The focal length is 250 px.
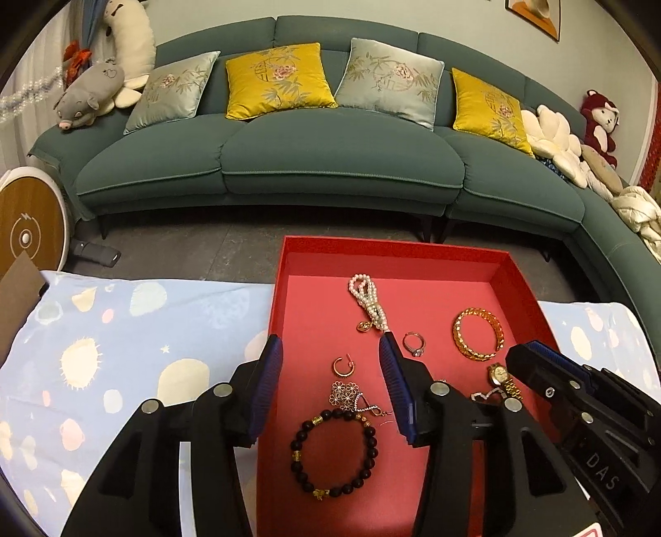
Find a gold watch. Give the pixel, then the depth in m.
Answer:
(502, 378), 0.176 m

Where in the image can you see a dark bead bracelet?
(334,450)

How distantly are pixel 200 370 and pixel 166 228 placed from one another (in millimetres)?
974

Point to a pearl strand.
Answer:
[367, 301]

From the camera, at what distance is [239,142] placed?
2.002 ft

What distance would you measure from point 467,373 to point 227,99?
1.20m

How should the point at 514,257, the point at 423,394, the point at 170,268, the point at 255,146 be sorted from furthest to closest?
1. the point at 514,257
2. the point at 170,268
3. the point at 255,146
4. the point at 423,394

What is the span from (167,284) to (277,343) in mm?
188

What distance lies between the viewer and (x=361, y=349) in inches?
8.00

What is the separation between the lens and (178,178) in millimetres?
605

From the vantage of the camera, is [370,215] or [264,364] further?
[370,215]

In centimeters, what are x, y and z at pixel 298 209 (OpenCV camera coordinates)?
(-13.6, -28.1, 102.0)

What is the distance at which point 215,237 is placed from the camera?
2.884 ft

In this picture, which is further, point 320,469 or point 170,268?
point 170,268

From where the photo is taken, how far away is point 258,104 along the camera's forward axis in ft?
2.46

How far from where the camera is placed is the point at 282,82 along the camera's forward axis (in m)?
0.74

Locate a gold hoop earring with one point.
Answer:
(343,367)

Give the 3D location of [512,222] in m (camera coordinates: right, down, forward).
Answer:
(0.639, -0.195, 0.732)

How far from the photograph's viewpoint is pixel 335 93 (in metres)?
0.85

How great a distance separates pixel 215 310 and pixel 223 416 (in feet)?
0.55

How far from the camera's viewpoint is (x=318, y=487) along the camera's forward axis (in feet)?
0.41

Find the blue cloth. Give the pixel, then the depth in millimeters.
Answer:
(124, 351), 172 millimeters

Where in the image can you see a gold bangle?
(479, 336)
